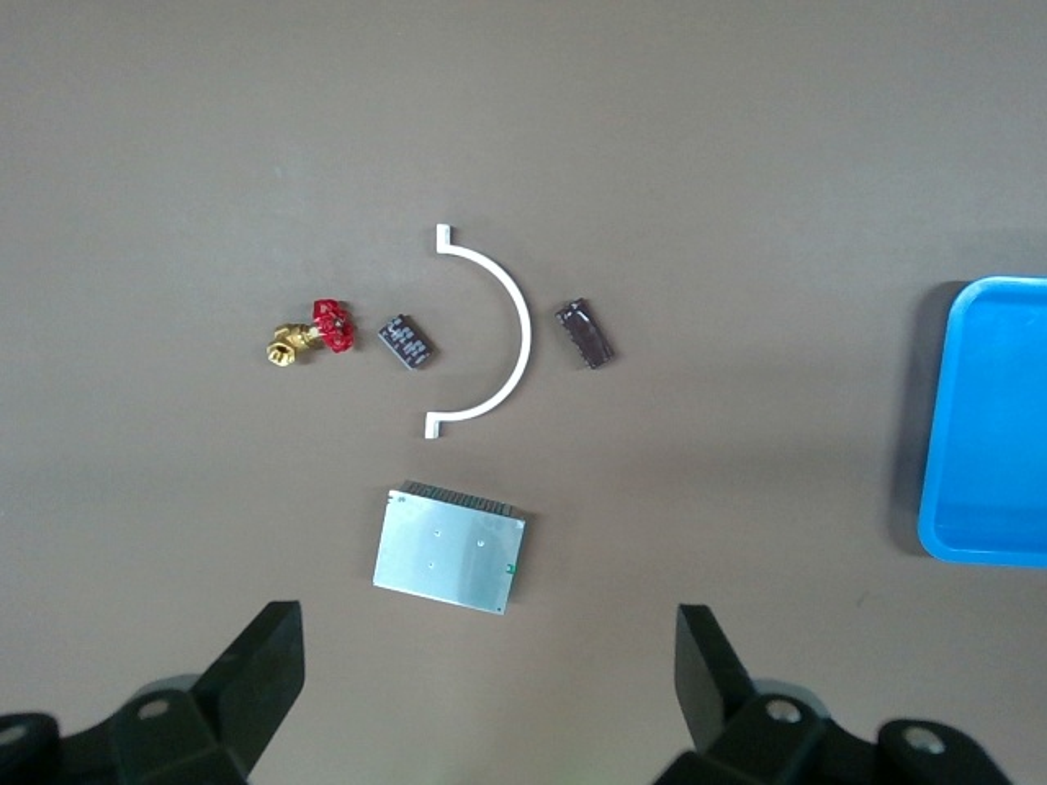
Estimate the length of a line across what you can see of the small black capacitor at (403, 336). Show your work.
Physical size ≈ 5.2 cm
Edges: (388, 321), (428, 362)
Size in the image = √((428 − 388)² + (362 − 321)²) = 57 px
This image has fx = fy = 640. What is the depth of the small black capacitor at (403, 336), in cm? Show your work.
Depth = focal length × physical size ÷ size in the image = 640 × 5.2 ÷ 57 = 58.4 cm
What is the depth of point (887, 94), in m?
0.554
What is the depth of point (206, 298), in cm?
60.8
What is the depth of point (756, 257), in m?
0.582
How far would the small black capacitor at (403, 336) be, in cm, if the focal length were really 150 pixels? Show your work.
Depth = focal length × physical size ÷ size in the image = 150 × 5.2 ÷ 57 = 13.7 cm
